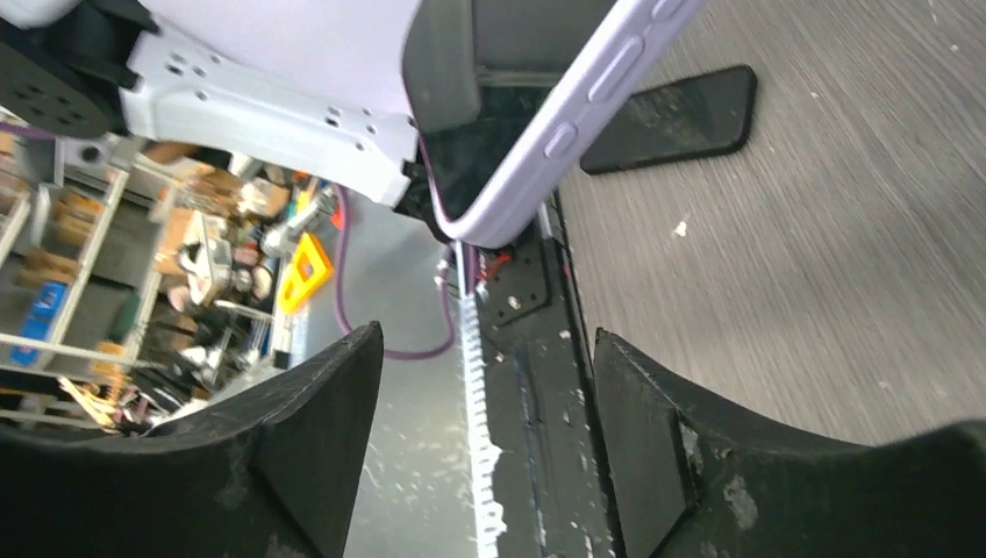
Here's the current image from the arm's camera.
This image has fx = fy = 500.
the phone at <683, 121> forward distance from tips along the gripper's pointing direction = 0.28 m
sideways offset of the phone at <683, 121> from fingertips = Right by 0.16 m
sideways move to the lilac case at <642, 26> = Right by 0.02 m
